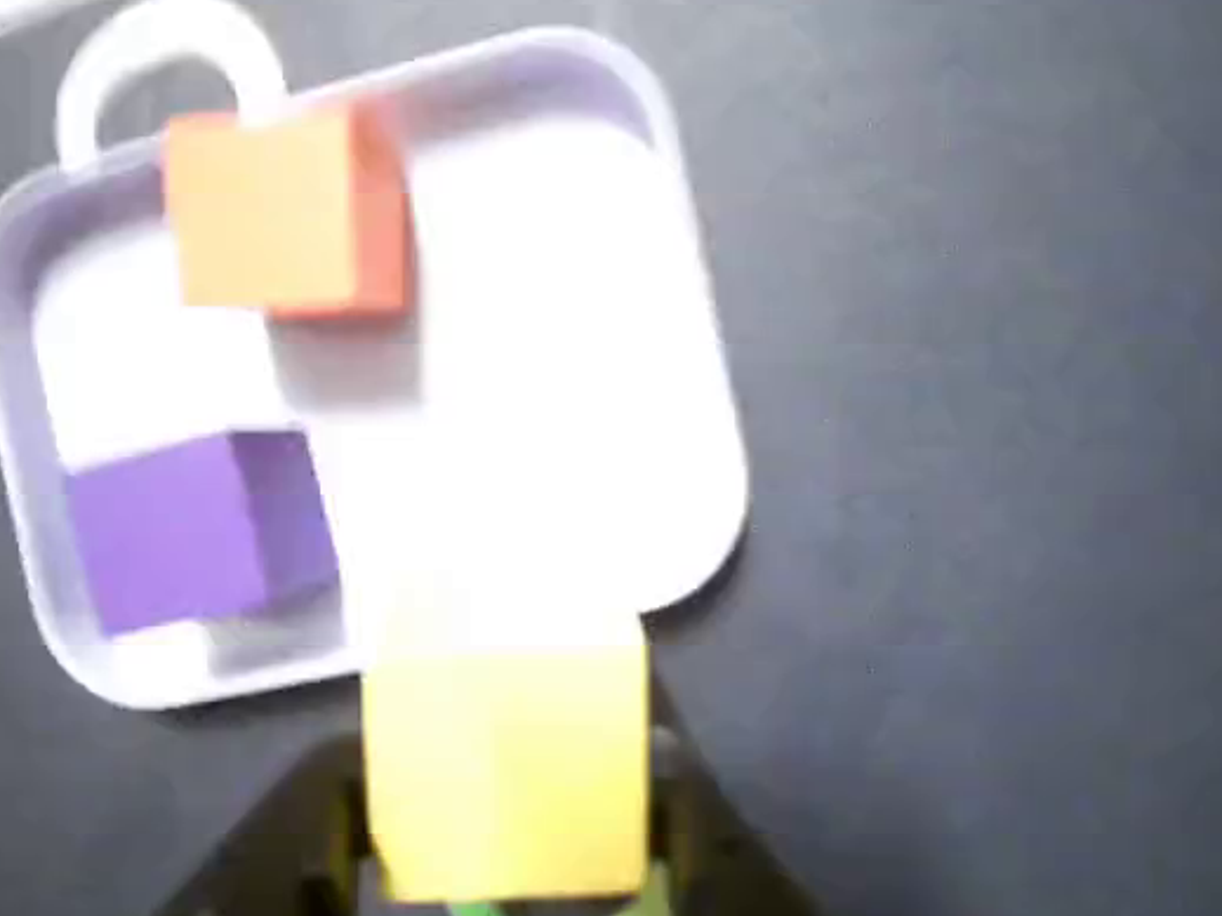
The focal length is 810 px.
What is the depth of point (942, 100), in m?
0.132
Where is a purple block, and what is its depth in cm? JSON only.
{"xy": [210, 561], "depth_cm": 11.5}
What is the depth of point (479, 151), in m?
0.137
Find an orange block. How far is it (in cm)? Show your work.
Location: (288, 213)
Opposite edges: (282, 123), (291, 316)
Size in the image = √((291 − 282)² + (316 − 123)²) = 193 px
Real size ≈ 2.7 cm
Distance = focal length × real size ÷ size in the image = 810 × 2.7 ÷ 193 = 11.3 cm
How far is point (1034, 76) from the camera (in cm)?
13.1
